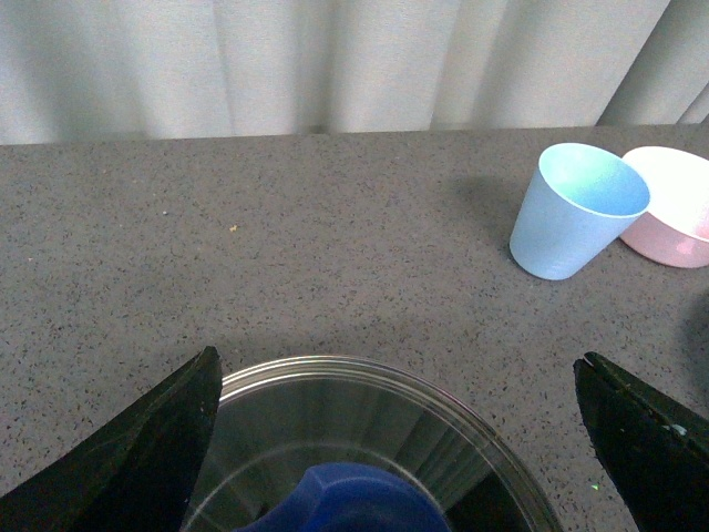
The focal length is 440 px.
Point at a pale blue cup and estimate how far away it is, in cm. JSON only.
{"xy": [559, 229], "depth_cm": 29.8}
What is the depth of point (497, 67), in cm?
45.4
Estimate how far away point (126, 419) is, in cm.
7.5
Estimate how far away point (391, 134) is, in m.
0.45
